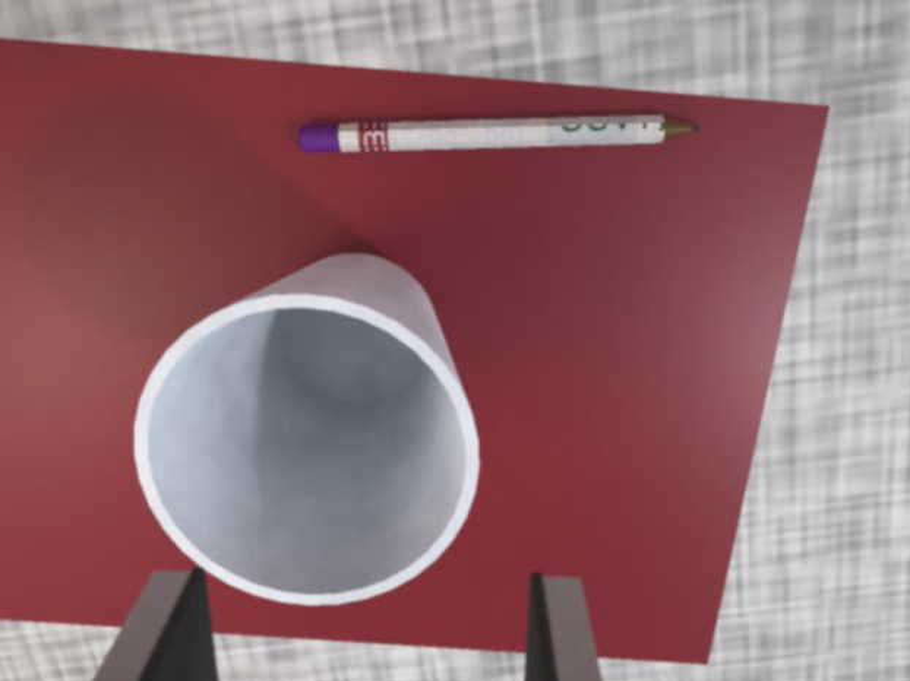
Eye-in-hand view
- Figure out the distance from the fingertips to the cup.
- The Euclidean distance from the gripper fingertips to the cup is 166 mm.
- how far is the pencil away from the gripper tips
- From the end effector fingertips to the pencil it is 186 mm.
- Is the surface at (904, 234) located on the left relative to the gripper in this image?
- no
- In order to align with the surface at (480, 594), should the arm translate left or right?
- The lateral correction needed for the surface at (480, 594) is to the right.
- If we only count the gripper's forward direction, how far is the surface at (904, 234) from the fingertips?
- In the gripper's forward direction, the gap from the tips to the surface at (904, 234) measures 188 mm.
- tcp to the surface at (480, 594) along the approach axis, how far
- Looking down the gripper's axis, the fingertips are behind the surface at (480, 594) by 179 mm.
